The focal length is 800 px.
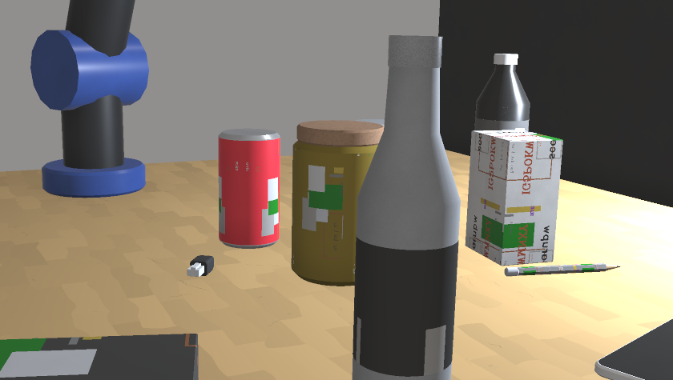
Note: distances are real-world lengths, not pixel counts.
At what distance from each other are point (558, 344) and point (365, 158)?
229 mm

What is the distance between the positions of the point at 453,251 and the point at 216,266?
383mm

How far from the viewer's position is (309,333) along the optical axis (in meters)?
0.625

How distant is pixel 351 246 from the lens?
727 mm

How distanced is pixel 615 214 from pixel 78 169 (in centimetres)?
72.6

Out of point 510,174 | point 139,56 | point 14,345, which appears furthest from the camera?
point 139,56

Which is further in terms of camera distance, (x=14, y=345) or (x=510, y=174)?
(x=510, y=174)

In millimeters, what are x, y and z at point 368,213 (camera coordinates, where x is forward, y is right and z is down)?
(450, 18, 13)

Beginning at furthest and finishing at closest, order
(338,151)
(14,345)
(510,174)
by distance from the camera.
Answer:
(510,174), (338,151), (14,345)

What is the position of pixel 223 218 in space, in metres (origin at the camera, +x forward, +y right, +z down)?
(0.857, -0.121, 0.031)

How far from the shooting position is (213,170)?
1311 millimetres

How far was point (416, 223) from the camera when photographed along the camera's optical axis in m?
0.439

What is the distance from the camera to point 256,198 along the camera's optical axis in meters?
0.842

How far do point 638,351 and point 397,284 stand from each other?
0.783 feet

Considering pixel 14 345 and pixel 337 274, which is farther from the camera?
pixel 337 274

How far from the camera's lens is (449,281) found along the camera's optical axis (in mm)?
458

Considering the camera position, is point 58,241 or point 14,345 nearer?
point 14,345

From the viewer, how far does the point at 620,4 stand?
3.819ft

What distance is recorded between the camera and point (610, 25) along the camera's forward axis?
118.4cm

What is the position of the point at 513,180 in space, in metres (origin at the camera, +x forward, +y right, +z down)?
(0.798, 0.176, -0.010)

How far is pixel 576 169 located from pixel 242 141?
2.129ft

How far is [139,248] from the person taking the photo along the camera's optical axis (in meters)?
0.847

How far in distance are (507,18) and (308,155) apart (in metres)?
0.792
